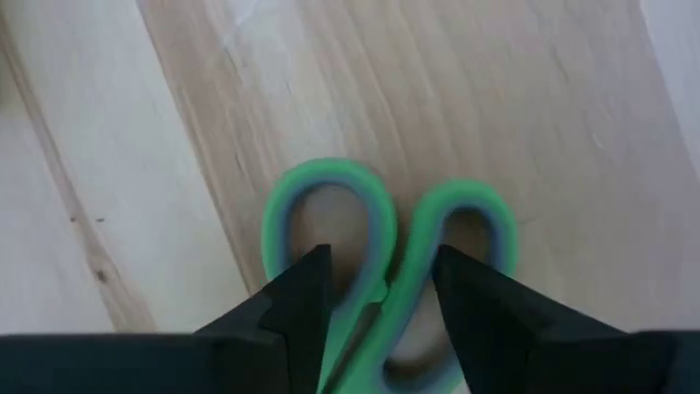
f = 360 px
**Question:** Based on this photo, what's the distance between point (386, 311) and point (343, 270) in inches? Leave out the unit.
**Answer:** 0.6

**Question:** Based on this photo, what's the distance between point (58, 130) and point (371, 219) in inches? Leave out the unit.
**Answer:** 3.8

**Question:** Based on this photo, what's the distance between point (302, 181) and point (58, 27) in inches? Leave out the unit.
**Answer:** 3.3

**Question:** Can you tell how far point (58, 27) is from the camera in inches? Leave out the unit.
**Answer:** 4.0

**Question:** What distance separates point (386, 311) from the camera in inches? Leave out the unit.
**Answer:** 3.6

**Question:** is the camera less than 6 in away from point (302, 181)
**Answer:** Yes.

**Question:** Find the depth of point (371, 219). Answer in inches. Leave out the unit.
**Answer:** 3.6

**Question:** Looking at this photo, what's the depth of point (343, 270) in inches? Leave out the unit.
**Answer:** 3.9

